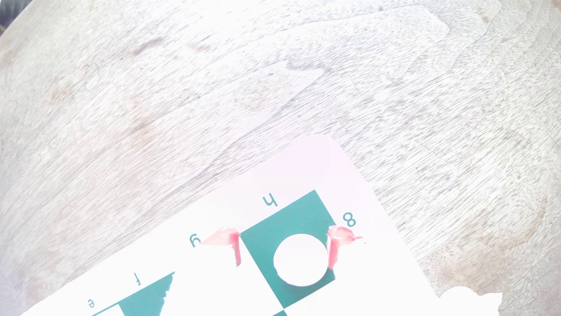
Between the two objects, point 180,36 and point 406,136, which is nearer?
point 406,136

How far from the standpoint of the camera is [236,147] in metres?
0.163

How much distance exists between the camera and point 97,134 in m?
0.172

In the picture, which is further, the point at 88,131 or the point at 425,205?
the point at 88,131

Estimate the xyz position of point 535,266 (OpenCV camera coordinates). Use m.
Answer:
(0.125, 0.053, 0.137)

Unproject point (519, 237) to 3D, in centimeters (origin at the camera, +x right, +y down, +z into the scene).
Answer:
(11.2, 3.6, 14.2)

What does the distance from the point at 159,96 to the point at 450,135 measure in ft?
0.482

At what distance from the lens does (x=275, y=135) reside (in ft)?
0.536

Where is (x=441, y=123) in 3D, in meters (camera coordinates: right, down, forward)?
(0.070, -0.020, 0.159)

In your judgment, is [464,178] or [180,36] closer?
[464,178]

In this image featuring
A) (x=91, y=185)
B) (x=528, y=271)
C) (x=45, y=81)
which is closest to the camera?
(x=528, y=271)

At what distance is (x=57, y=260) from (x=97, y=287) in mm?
36

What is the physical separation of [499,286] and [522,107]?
9.7cm

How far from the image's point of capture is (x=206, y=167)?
162 mm

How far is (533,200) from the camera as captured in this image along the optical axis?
14.6cm

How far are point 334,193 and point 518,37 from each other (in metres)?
0.156

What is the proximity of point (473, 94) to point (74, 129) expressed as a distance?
0.223 metres

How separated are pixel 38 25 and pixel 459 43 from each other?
0.322 meters

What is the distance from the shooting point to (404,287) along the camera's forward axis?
0.464 ft

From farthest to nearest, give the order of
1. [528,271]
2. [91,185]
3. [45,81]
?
1. [45,81]
2. [91,185]
3. [528,271]

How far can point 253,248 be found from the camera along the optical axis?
0.151 m

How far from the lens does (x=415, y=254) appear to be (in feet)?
0.478

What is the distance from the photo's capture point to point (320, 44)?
17.4 cm
